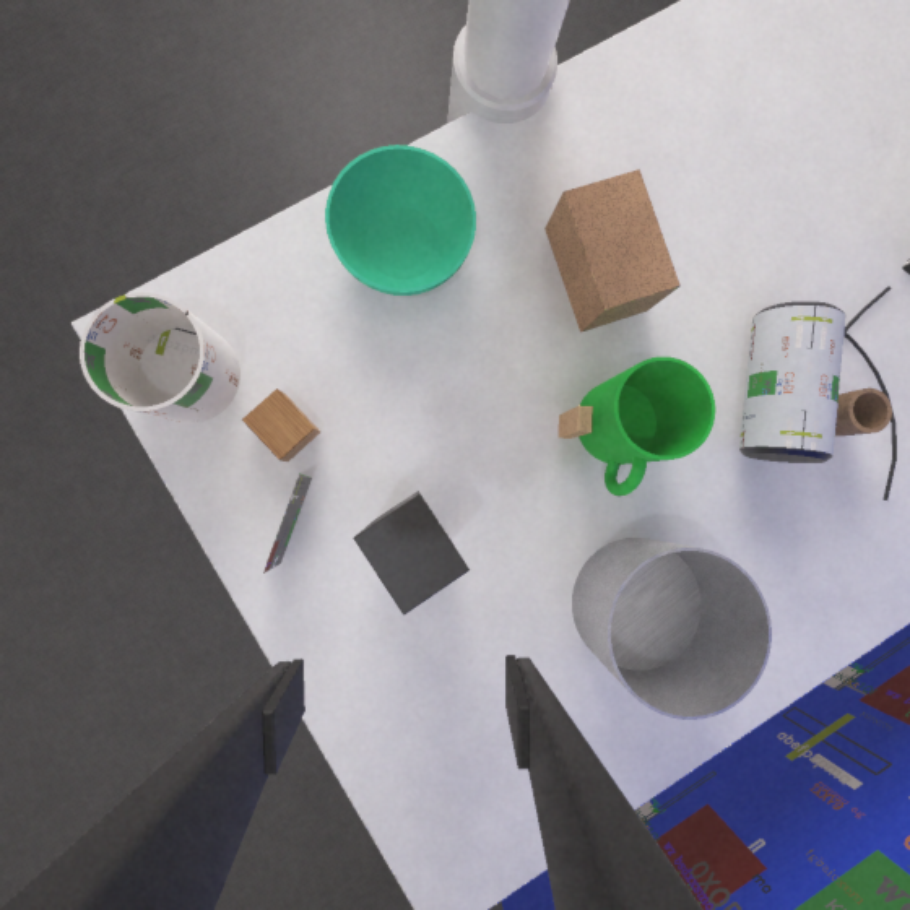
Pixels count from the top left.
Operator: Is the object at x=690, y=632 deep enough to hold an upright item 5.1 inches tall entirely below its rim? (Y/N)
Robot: N
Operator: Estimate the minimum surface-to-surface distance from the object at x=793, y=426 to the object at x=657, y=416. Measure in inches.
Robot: 2.4 inches
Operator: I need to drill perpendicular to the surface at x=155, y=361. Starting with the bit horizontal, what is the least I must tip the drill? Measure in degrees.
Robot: 90°
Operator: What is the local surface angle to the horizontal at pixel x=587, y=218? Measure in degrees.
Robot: 0°
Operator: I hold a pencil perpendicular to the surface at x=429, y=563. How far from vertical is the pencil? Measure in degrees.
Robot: 0°
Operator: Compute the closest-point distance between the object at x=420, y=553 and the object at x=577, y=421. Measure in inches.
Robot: 4.9 inches
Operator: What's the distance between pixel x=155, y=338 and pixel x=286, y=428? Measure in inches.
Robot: 5.3 inches
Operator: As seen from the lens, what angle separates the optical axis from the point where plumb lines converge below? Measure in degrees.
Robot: 5°
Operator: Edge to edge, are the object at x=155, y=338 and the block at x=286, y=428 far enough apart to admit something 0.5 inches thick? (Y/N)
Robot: Y
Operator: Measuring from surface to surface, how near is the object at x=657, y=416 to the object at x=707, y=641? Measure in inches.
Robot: 1.6 inches
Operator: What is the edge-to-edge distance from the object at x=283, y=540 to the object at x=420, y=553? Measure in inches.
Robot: 2.4 inches
